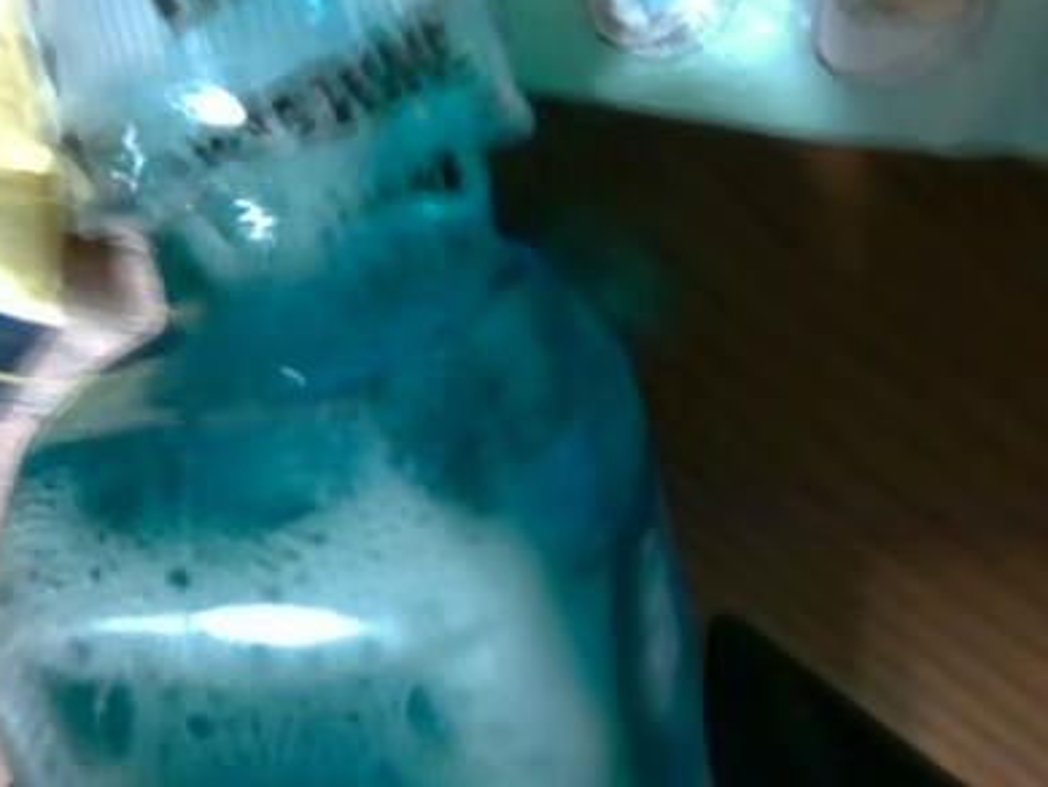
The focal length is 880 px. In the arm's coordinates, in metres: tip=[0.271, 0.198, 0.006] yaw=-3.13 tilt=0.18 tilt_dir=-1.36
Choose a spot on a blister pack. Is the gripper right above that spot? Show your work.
Blister pack: pixel (876, 12)
Going straight down, the gripper lands at: (441, 622)
Offset right in the picture ≈ 0.034 m
Offset up in the picture ≈ 0.069 m
Picture right, in the arm's axes = (cos(yaw), sin(yaw)) = (cos(-3.13), sin(-3.13)) = (-1.000, -0.012)
Picture up, in the arm's axes = (-sin(yaw), cos(yaw)) = (0.012, -1.000)
Move = offset right × picture right + offset up × picture up = 0.034 × (-1.000, -0.012) + 0.069 × (0.012, -1.000) = (-0.033, -0.069) m
Goal = tip + move = (0.271, 0.198) + (-0.033, -0.069) = (0.238, 0.129) m
Distance to move = √((-0.033)² + (-0.069)²) = 0.076 m
Lined up (within 0.02 m)? 0.076 ≥ 0.02, so no
